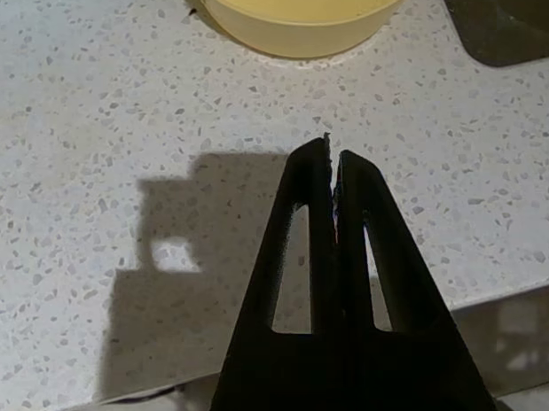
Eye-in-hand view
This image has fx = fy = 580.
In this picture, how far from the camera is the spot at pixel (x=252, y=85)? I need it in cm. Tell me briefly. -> 28.0 cm from the camera.
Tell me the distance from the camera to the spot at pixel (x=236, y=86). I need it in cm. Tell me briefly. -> Roughly 28.0 cm.
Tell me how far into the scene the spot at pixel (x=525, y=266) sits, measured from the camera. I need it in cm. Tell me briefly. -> Close to 25.2 cm.
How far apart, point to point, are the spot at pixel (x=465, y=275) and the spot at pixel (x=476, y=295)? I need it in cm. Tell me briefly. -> 1.0 cm or so.
